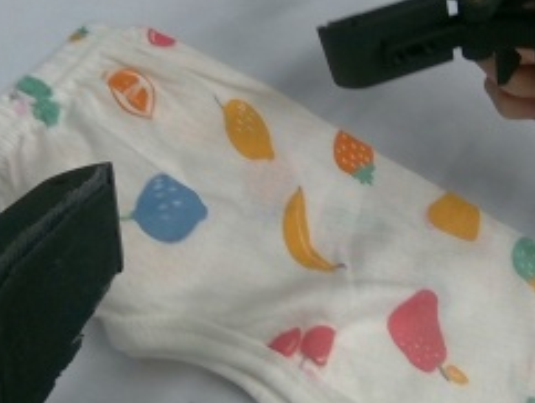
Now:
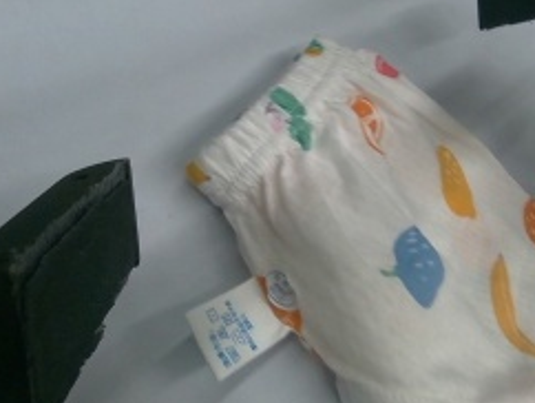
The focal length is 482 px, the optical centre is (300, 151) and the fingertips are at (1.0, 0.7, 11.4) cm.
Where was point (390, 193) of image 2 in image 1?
[143, 150]
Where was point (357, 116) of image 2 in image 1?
[111, 87]
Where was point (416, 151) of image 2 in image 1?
[196, 108]
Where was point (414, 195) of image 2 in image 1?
[196, 149]
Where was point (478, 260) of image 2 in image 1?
[275, 195]
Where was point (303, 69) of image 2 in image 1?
[61, 55]
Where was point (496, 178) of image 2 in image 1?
[300, 119]
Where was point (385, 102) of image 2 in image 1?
[154, 70]
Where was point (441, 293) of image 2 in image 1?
[200, 229]
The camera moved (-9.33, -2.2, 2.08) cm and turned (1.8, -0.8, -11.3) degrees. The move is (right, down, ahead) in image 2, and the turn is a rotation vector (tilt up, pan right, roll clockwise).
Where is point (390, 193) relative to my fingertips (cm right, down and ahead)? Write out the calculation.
Same point in image 1: (143, 150)
Lens distortion: small
Corrected for the turn = (143, 150) rotated by (-1.8, 0.8, 11.3) degrees = (152, 135)
Shift in x = 152 - 390 = -238 px
Pixels from centre = 152 - 300 = -148 px
Depth = (focal length · move right - pixels from centre · move ahead) / shift = (482 · (-9.33) - (-148) · 2.08) / (-238) = (-4497.06 - (-307.84)) / (-238) = -4189.22 / (-238) = 17.6 cm
Right of the camera = (x - centre x) · depth / focal length = (390 - 300) · 17.6 / 482 = 3.3 cm
Down from the camera = (y - centre y) · depth / focal length = (193 - 151) · 17.6 / 482 = 1.5 cm
From the fingertips = (right, down, depth) - fingertips = (3.3, 1.5, 17.6) - (1.0, 0.7, 11.4) = (2.3, 0.8, 6.2) cm
If I closed now, would that point be between the fingertips? no
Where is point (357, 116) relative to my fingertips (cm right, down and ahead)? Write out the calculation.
Same point in image 1: (111, 87)
Lens distortion: small
Corrected for the turn = (111, 87) rotated by (-1.8, 0.8, 11.3) degrees = (134, 68)
Shift in x = 134 - 357 = -223 px
Pixels from centre = 134 - 300 = -166 px
Depth = (focal length · move right - pixels from centre · move ahead) / shift = (482 · (-9.33) - (-166) · 2.08) / (-223) = (-4497.06 - (-345.28)) / (-223) = -4151.78 / (-223) = 18.6 cm
Right of the camera = (x - centre x) · depth / focal length = (357 - 300) · 18.6 / 482 = 2.2 cm
Down from the camera = (y - centre y) · depth / focal length = (116 - 151) · 18.6 / 482 = -1.4 cm
From the fingertips = (right, down, depth) - fingertips = (2.2, -1.4, 18.6) - (1.0, 0.7, 11.4) = (1.2, -2.1, 7.2) cm
If I closed now, would that point be between the fingertips? no
